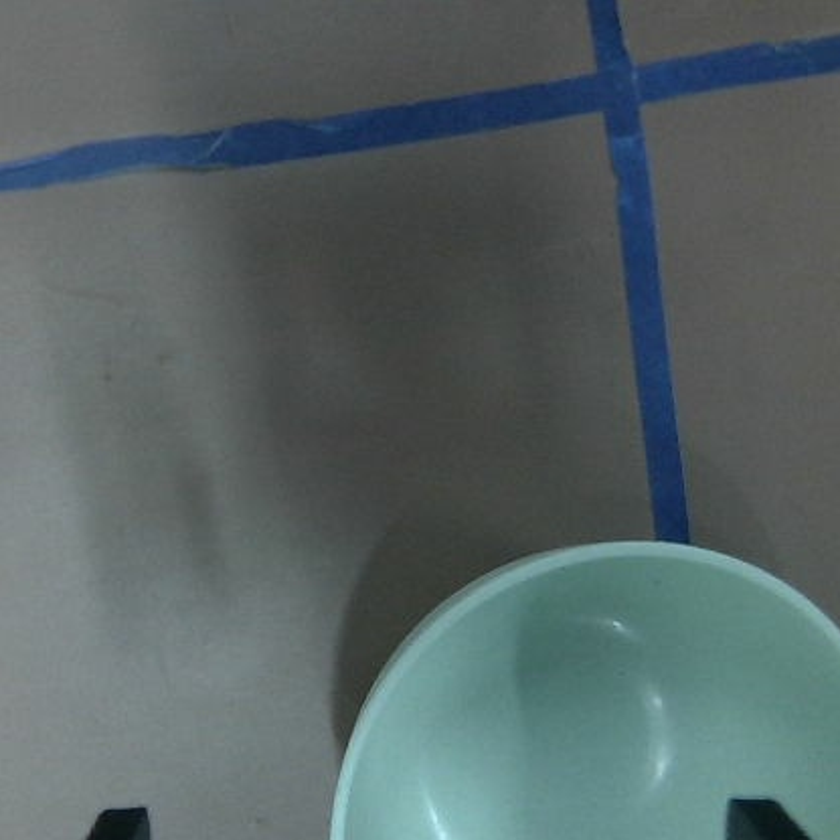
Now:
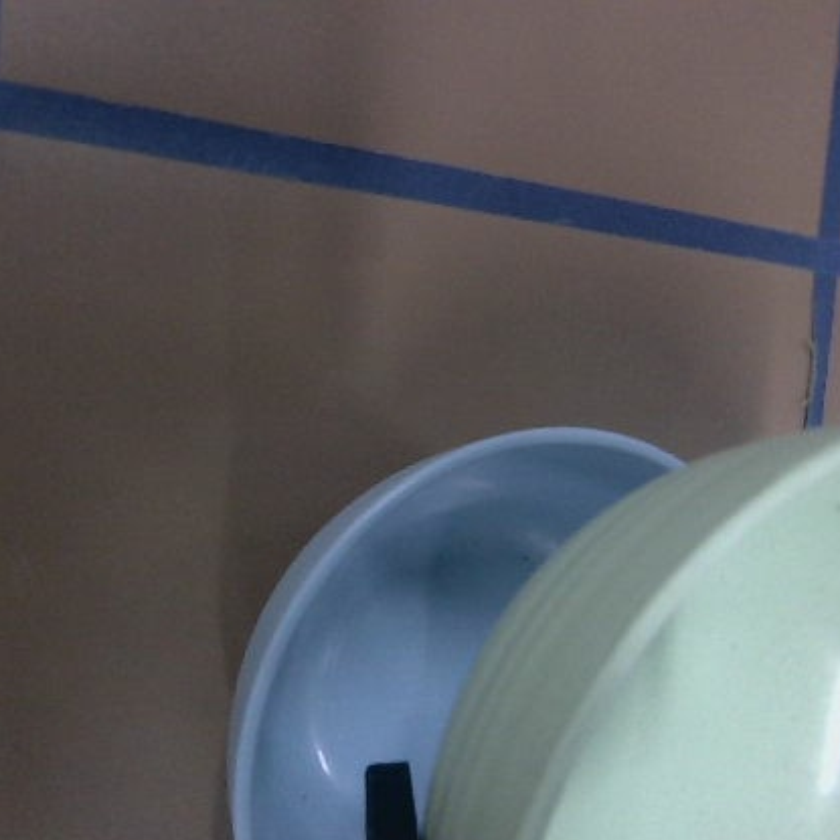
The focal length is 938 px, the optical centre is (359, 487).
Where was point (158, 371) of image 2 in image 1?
out of view
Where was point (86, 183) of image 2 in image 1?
out of view
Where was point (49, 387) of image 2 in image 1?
out of view
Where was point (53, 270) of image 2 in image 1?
out of view
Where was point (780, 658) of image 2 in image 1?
out of view
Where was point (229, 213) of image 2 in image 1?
out of view
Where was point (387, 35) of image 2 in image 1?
out of view
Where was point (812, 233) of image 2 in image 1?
out of view
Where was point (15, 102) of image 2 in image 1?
out of view
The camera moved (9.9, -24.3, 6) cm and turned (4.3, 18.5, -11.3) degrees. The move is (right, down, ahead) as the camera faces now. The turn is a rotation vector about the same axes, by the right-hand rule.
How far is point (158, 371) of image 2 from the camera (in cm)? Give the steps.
Match in image 1: out of view, so can't triangulate
Depth: about 20.8 cm
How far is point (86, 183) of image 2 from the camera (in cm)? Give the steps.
Match in image 1: out of view, so can't triangulate
Depth: about 19.8 cm
